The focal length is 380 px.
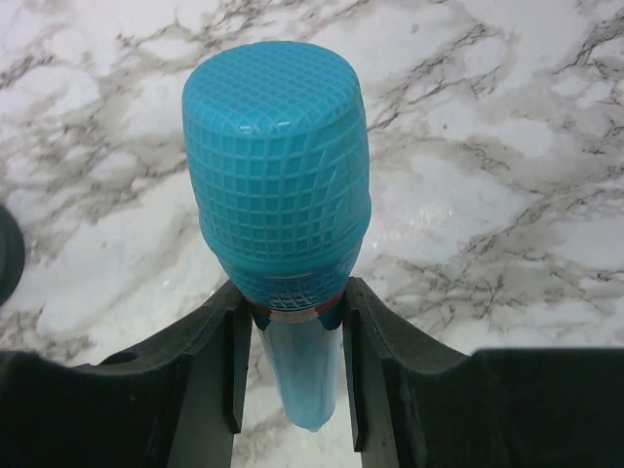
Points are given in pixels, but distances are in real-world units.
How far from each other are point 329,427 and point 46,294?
10.21 inches

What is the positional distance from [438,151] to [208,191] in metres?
0.256

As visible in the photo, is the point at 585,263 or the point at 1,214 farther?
the point at 1,214

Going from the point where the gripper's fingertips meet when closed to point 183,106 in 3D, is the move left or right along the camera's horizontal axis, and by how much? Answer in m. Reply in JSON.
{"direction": "left", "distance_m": 0.019}

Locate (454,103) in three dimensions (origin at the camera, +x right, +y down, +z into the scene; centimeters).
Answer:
(11.0, -10.4, 29.9)

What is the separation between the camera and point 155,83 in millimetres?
325

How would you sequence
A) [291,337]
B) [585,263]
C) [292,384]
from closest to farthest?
[291,337], [292,384], [585,263]

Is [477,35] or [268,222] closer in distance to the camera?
[268,222]

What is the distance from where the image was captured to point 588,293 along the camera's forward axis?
28.1 centimetres

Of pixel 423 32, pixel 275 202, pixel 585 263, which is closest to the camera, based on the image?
pixel 275 202

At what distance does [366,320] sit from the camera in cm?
9.7

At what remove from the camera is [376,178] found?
11.85 inches

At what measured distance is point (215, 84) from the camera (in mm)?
75

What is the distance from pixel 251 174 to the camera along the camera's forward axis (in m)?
0.070

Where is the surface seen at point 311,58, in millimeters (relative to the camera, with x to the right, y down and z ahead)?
(-1, -37, 80)

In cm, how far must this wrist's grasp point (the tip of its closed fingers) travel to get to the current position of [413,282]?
16.7

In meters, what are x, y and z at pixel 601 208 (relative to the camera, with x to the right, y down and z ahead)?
(0.215, -0.021, 0.284)

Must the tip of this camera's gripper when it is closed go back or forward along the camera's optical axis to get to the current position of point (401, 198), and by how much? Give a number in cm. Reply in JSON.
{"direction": "forward", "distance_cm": 14.9}

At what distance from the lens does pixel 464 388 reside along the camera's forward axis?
0.038 m

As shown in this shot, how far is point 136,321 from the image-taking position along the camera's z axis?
1.024 feet

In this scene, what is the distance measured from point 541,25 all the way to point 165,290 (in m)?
0.366

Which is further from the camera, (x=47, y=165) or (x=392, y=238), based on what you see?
(x=47, y=165)

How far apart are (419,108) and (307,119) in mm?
261

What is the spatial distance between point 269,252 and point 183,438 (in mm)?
38

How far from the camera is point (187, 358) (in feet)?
0.240

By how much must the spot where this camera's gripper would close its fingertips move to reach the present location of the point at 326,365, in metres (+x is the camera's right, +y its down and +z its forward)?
(0.011, 0.032, 0.005)

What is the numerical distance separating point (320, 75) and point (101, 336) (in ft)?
1.045
